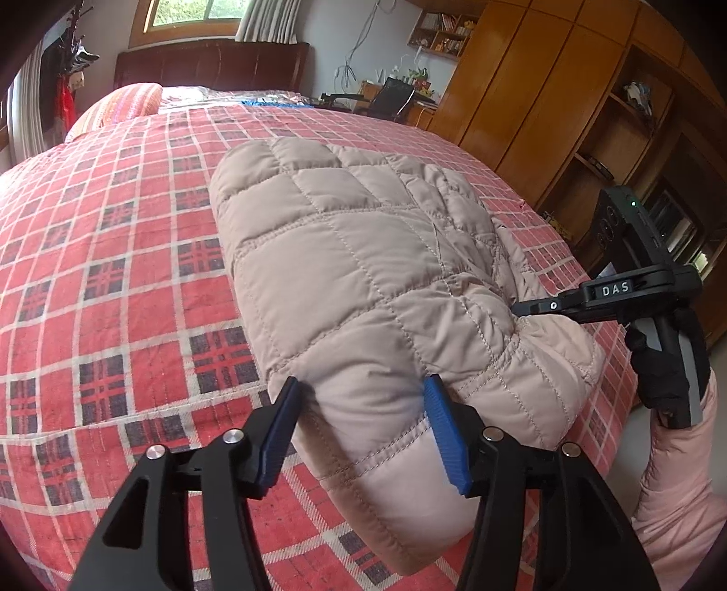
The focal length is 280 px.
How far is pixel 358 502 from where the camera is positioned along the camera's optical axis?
0.347ft

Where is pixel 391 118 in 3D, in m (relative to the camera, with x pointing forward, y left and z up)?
(1.932, -0.241, 1.590)

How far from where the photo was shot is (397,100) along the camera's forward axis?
1.862m

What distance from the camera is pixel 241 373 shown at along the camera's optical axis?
170mm

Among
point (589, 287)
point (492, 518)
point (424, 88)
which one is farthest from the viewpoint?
point (424, 88)

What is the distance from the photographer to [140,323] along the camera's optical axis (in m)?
0.160

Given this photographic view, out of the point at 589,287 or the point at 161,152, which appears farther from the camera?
the point at 161,152

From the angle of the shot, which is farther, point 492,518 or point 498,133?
point 498,133

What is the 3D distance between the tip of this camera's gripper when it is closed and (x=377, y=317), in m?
0.032

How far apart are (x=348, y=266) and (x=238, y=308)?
10.7 cm

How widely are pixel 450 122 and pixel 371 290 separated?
7.084ft

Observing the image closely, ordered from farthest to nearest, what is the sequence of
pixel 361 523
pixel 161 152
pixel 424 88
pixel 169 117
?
pixel 424 88 > pixel 169 117 > pixel 161 152 > pixel 361 523

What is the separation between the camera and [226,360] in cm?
17.2

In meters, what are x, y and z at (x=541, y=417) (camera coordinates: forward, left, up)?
(0.119, -0.095, -0.058)

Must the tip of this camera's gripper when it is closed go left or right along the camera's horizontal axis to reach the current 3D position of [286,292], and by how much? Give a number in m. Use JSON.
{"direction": "left", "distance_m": 0.038}

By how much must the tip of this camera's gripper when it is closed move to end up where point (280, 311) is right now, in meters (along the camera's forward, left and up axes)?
(0.002, 0.040, 0.034)

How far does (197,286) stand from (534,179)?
1.787m

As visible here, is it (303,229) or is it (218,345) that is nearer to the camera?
(303,229)

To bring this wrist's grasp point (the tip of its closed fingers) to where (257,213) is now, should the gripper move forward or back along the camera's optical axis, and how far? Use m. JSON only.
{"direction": "forward", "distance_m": 0.028}

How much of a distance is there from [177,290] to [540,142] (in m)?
1.841

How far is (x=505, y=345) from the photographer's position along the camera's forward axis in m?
0.141

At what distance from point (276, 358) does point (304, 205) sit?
0.093m

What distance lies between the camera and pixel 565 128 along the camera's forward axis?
1.007 m

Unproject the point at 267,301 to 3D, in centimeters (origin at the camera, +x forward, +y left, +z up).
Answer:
(13.5, 4.8, 0.4)

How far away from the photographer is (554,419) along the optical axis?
0.391 feet

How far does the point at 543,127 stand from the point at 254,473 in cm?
189.0

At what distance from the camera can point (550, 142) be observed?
1.132 metres
